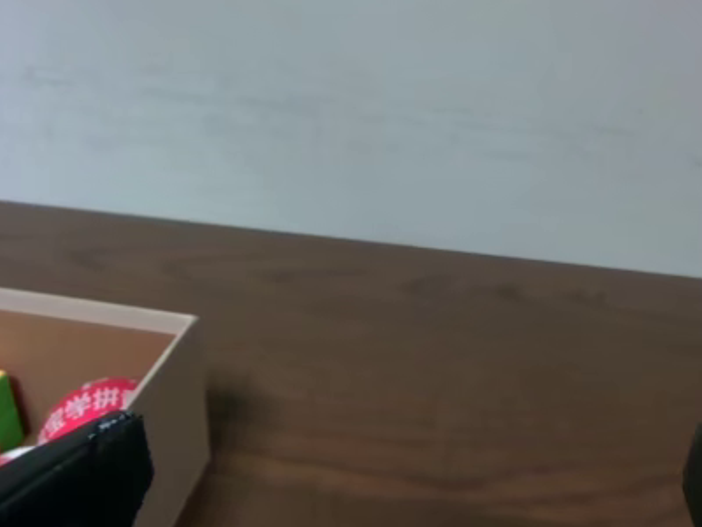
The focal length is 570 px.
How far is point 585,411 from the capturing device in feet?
1.32

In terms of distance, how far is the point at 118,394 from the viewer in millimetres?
303

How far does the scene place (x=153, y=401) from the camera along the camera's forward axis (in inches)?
10.99

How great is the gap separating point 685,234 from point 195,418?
1.700 ft

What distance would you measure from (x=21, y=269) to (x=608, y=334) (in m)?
0.56

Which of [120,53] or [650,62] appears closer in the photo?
[650,62]

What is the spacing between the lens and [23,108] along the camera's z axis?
2.098 ft

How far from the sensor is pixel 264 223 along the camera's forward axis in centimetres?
65.4

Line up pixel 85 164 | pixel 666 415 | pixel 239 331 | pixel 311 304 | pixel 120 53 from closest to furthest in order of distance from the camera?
1. pixel 666 415
2. pixel 239 331
3. pixel 311 304
4. pixel 120 53
5. pixel 85 164

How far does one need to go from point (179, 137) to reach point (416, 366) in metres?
0.36

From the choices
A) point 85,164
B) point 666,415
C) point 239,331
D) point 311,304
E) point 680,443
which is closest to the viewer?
point 680,443

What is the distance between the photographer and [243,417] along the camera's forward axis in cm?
40.0

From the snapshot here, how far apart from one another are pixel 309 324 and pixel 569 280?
0.28 meters

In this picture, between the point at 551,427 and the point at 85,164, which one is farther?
the point at 85,164

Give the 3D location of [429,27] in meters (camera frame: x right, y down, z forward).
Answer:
(0.075, -0.223, 0.527)

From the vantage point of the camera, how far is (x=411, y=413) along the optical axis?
40.2cm

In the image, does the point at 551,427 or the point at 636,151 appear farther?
the point at 636,151

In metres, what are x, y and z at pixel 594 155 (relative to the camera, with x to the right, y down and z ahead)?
(0.247, -0.109, 0.553)

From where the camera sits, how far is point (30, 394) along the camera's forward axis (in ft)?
1.18

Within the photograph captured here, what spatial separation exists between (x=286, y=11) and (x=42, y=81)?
27.5 centimetres

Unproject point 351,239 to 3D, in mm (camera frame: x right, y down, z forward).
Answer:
(3, -27, 646)

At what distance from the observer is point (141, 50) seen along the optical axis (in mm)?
586

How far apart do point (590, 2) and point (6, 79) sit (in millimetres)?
594
